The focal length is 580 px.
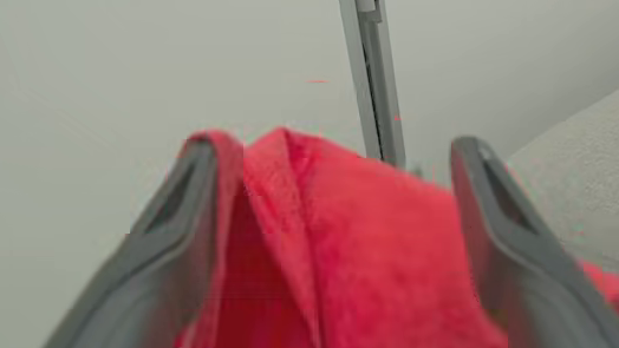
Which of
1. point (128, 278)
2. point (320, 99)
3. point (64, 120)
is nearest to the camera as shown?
point (128, 278)

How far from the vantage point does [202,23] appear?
62.4 centimetres

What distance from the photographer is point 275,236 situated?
128mm

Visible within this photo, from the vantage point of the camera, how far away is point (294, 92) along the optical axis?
2.355ft

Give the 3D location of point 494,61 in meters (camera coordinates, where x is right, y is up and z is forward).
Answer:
(0.308, 0.186, 0.925)

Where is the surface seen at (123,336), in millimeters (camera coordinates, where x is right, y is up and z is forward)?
(-22, -19, 73)

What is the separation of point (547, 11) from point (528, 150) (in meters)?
0.47

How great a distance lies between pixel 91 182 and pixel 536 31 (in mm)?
768

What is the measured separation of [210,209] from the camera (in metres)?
0.10

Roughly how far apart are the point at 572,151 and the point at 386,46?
12.03 inches

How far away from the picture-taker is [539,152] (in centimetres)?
60.7

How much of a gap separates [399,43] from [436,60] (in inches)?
3.30

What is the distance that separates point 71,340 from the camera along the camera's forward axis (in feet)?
0.24

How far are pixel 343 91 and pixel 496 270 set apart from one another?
2.270ft

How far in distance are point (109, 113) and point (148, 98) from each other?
42mm

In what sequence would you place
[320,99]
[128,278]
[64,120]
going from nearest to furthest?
1. [128,278]
2. [64,120]
3. [320,99]

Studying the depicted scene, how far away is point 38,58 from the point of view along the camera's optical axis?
0.55 meters

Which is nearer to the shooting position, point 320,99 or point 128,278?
point 128,278

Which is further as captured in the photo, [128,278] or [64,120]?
[64,120]

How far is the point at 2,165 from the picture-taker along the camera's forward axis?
0.56m

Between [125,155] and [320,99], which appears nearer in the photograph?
[125,155]

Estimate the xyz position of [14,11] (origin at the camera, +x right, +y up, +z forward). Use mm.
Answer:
(-263, 146, 522)

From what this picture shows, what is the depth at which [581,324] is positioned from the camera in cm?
6.7
